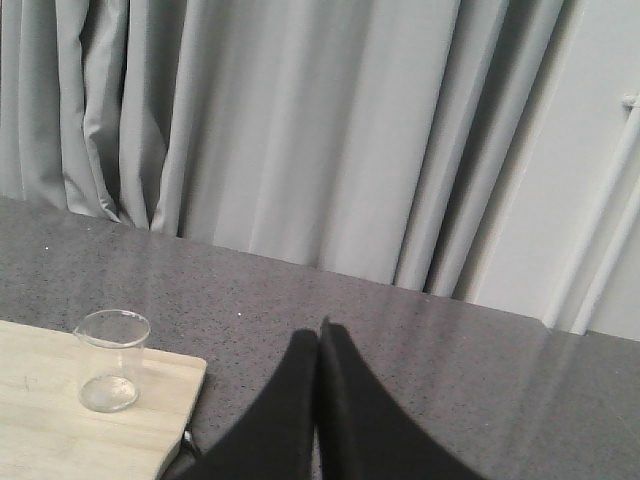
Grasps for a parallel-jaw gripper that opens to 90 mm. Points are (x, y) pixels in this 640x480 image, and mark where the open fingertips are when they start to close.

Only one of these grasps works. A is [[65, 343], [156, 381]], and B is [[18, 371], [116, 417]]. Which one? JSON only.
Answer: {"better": "A", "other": "misses"}

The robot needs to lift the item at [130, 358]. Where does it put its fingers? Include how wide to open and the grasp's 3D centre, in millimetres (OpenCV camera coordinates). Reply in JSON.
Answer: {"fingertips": [[55, 361], [159, 360]], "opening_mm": 73, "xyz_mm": [-163, 100, 377]}

